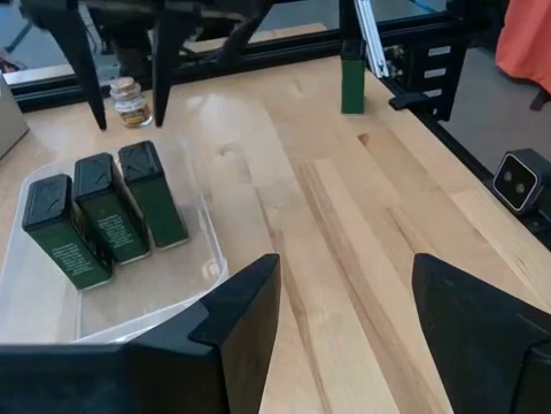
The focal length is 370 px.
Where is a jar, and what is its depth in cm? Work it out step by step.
Position in the image: (130, 102)
Opposite edges: (115, 109), (144, 96)
Apparent size = sqrt((144 - 115)**2 + (109 - 96)**2) = 32 px
Actual size ~ 4.1 cm
Depth = focal length * actual size / apparent size = 370 * 4.1 / 32 = 47.4 cm
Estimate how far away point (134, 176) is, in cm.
29.4
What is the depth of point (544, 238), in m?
0.337
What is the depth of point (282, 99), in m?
0.555
